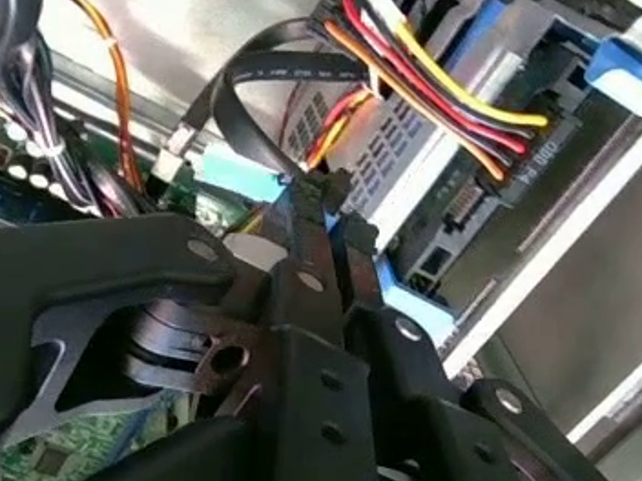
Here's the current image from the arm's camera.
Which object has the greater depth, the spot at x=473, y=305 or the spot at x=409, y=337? spot at x=473, y=305
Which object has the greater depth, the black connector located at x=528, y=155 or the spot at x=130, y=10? spot at x=130, y=10
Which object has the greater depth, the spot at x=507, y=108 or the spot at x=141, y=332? spot at x=507, y=108
